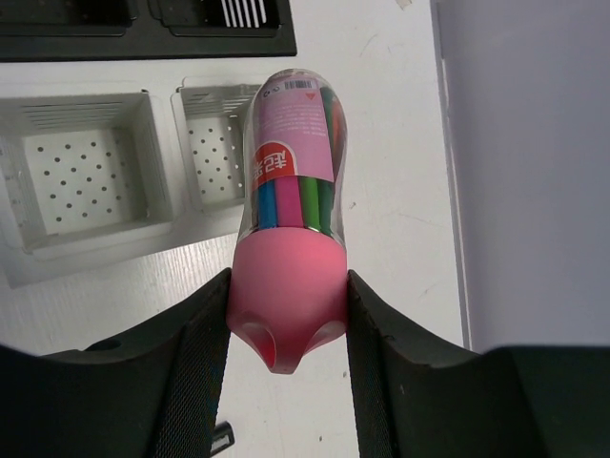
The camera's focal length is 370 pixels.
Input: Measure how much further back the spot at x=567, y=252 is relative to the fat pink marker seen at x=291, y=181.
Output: 31.3 centimeters
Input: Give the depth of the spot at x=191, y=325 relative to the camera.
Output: 9.1 centimeters
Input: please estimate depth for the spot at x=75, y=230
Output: 28.6 centimeters
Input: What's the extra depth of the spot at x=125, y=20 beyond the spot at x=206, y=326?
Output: 9.7 centimeters
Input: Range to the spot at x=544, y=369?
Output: 3.2 centimeters
